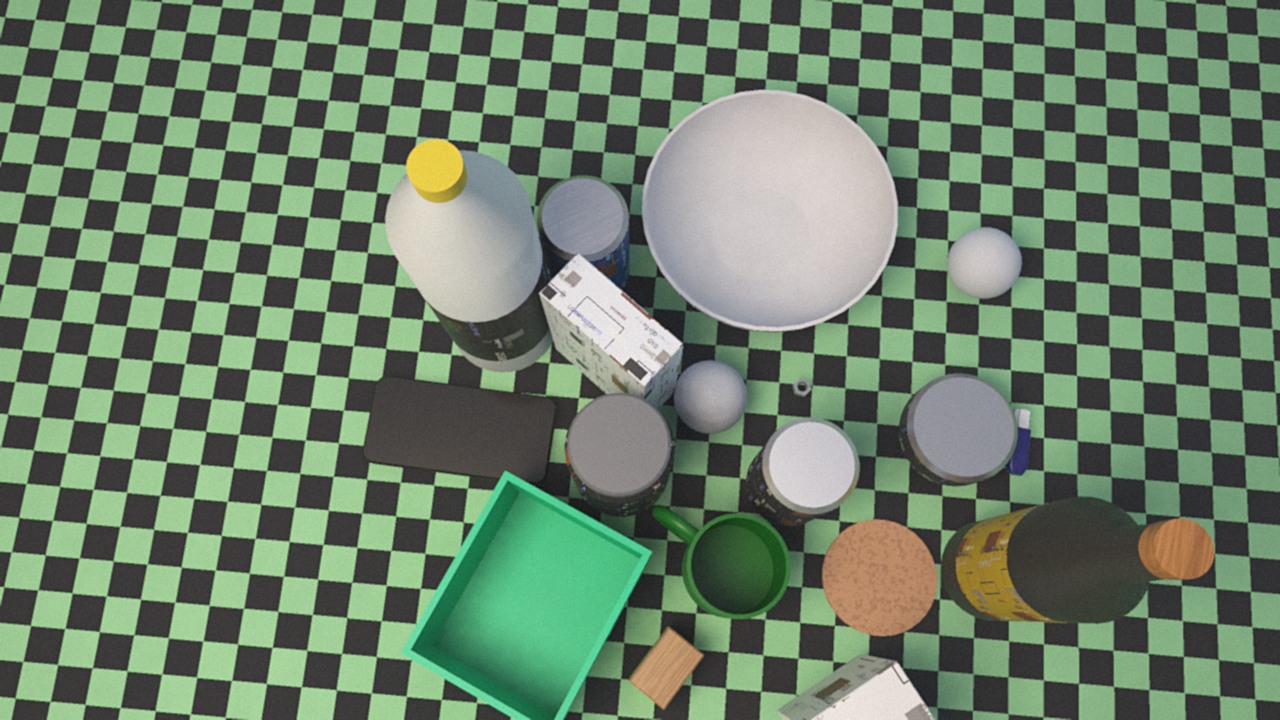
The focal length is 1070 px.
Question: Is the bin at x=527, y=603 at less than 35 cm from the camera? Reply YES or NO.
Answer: NO.

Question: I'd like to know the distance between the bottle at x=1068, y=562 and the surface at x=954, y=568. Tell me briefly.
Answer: They're about 18.1 cm apart.

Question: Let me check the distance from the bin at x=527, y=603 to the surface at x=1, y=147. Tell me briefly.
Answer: I get 58.9 cm.

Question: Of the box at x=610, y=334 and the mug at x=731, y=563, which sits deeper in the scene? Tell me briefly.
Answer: The mug.

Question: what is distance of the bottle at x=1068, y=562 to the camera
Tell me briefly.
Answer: Approximately 61.7 cm.

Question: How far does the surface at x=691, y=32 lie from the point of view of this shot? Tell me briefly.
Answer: The camera is 93.1 cm from the surface at x=691, y=32.

